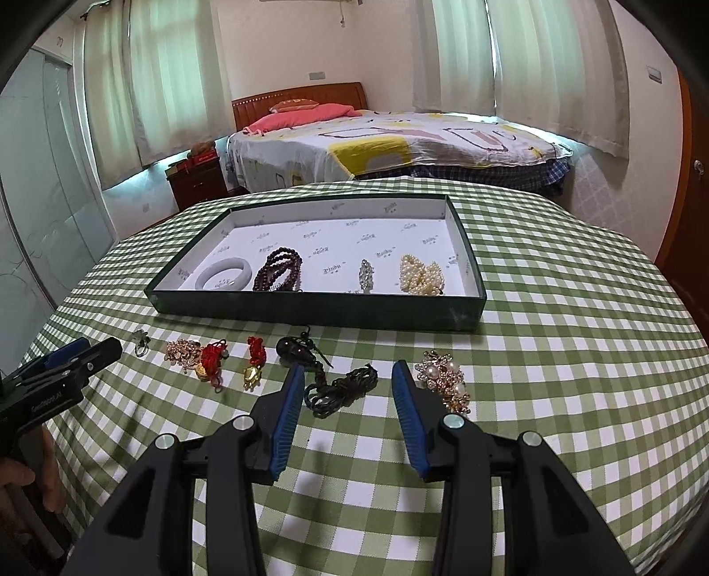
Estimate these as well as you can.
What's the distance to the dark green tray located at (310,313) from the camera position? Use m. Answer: The distance from the camera to the dark green tray located at (310,313) is 0.210 meters.
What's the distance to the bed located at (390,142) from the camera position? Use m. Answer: The distance from the camera to the bed located at (390,142) is 0.583 meters.
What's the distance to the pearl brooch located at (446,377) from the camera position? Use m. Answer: The distance from the camera to the pearl brooch located at (446,377) is 0.156 meters.
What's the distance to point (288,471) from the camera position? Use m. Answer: The distance from the camera to point (288,471) is 0.134 meters.
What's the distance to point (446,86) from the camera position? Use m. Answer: The distance from the camera to point (446,86) is 1.348 meters.
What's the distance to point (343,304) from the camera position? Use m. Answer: The distance from the camera to point (343,304) is 0.196 meters.
